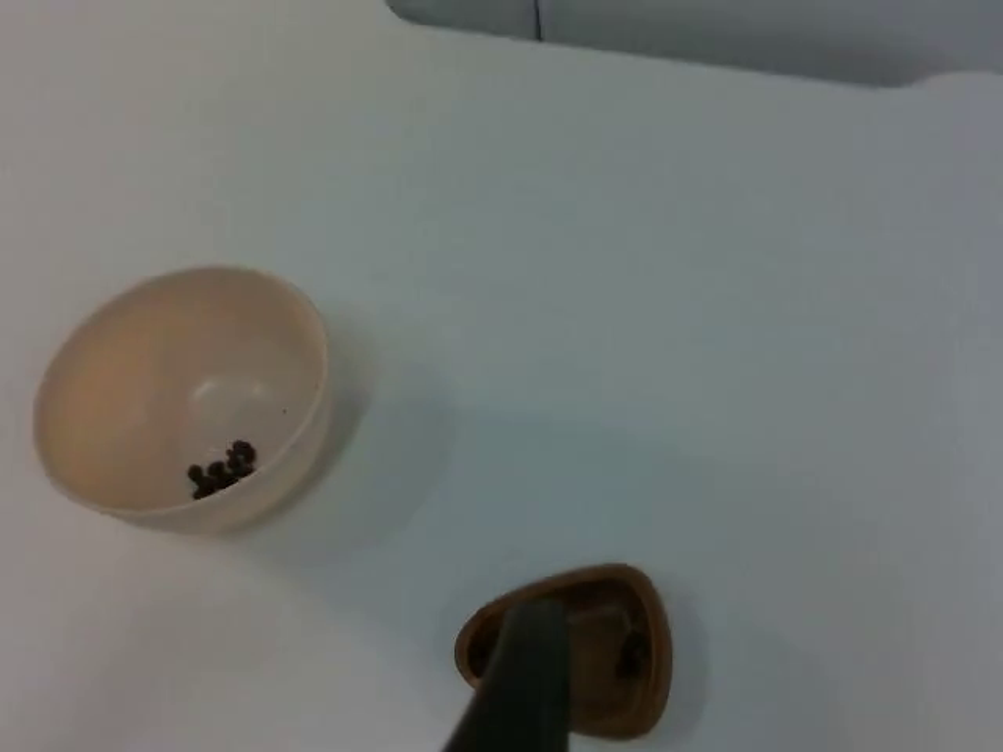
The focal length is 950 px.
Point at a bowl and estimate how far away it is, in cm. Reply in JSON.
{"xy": [199, 361], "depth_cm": 52.9}
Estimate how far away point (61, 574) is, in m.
0.496
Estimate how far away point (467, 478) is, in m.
0.496
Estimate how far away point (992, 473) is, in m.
0.460
